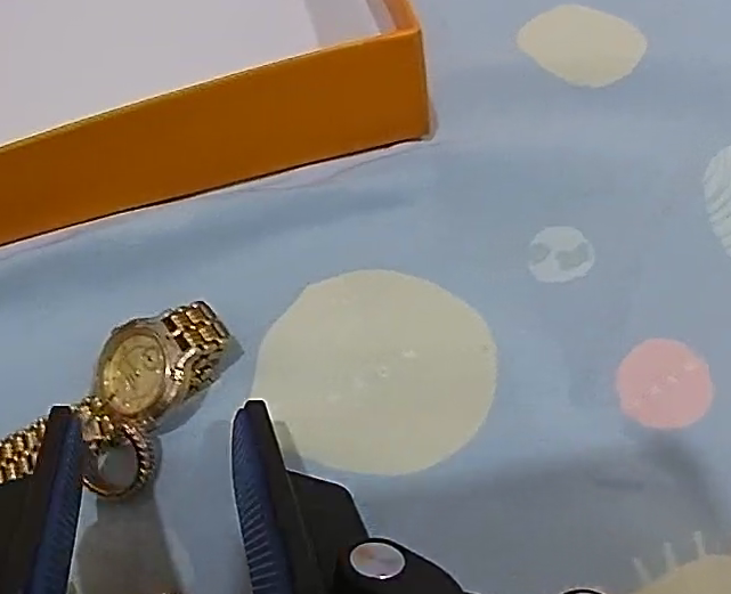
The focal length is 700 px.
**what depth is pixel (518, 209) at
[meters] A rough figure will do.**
I'd estimate 0.15 m.

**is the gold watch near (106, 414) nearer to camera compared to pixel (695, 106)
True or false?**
True

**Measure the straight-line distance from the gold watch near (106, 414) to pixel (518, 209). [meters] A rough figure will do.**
Somewhere around 0.10 m.

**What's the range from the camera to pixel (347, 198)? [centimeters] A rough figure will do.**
The depth is 16 cm.

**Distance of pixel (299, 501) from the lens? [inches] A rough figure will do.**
I'd say 4 in.

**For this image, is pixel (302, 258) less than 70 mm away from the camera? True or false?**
False

